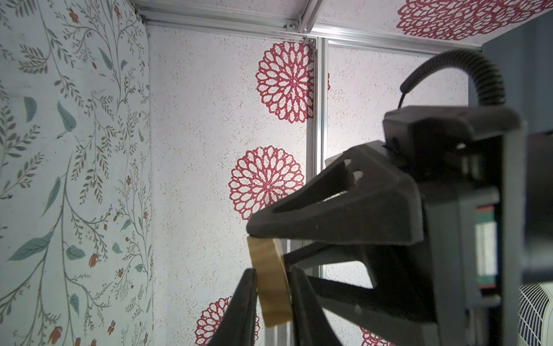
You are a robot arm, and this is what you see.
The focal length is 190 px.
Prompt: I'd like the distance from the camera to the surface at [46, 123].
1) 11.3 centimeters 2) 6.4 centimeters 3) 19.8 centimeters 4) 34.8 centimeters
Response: 3) 19.8 centimeters

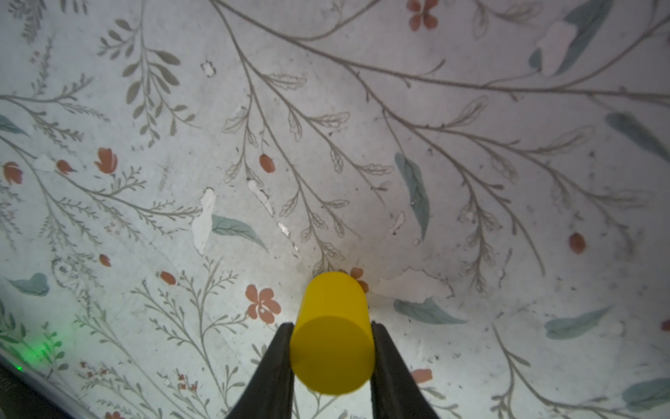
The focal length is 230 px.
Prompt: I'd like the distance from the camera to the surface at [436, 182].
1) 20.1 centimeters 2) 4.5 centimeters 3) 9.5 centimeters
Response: 3) 9.5 centimeters

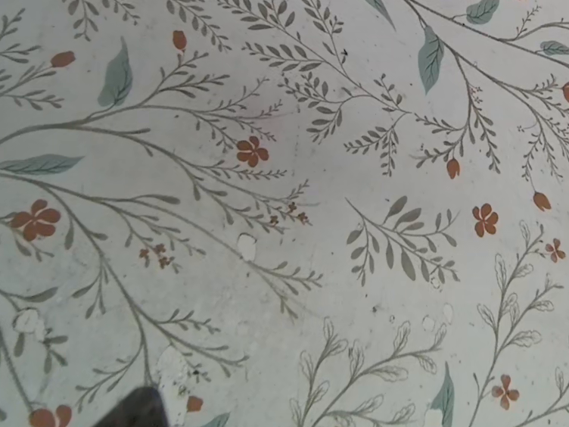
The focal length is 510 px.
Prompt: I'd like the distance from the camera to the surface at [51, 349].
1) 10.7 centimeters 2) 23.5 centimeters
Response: 2) 23.5 centimeters

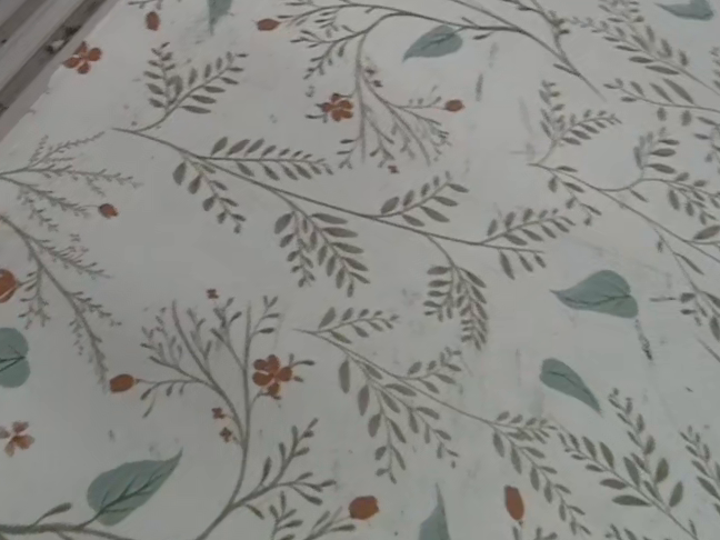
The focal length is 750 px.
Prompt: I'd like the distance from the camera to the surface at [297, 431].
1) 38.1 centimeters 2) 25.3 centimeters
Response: 2) 25.3 centimeters

